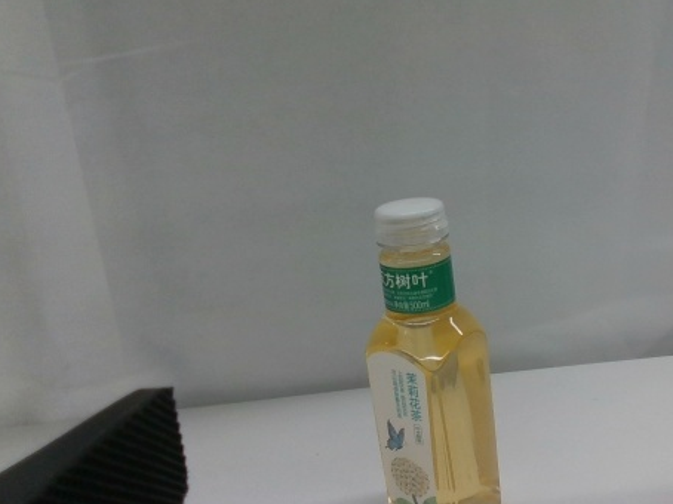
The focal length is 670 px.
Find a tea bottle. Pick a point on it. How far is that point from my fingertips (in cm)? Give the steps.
Where the fingertips would meet: at (468, 435), depth ≈ 11.9 cm
Tea bottle: at (426, 414), depth ≈ 36.1 cm
Ahead = object depth - fingertip depth = 36.1 - 11.9 = 24.2 cm
Right of the fingertips ≈ -0.8 cm
Down from the fingertips ≈ 5.4 cm
Total distance = √(ahead² + right² + down²) = √(24.2² + (-0.8)² + 5.4²) = 24.8 cm
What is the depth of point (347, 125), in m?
0.552
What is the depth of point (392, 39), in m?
0.531
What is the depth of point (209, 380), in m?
0.623
